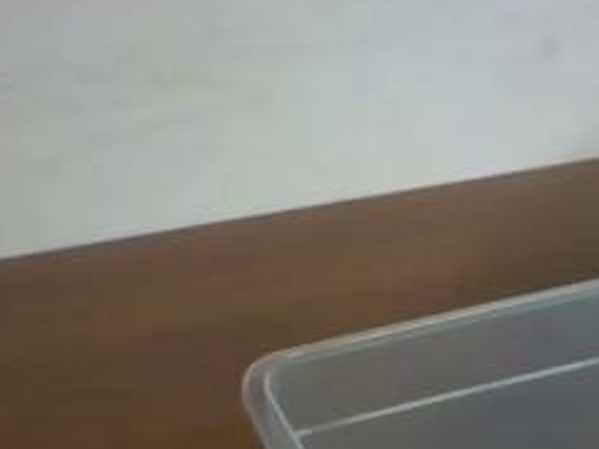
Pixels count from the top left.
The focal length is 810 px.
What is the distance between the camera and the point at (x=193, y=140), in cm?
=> 60.8
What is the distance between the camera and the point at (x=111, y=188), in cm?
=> 59.9
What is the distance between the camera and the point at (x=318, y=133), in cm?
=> 63.8
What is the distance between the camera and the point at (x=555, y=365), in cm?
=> 31.9
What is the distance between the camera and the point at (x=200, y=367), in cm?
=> 45.0
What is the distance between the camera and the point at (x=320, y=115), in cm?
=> 63.4
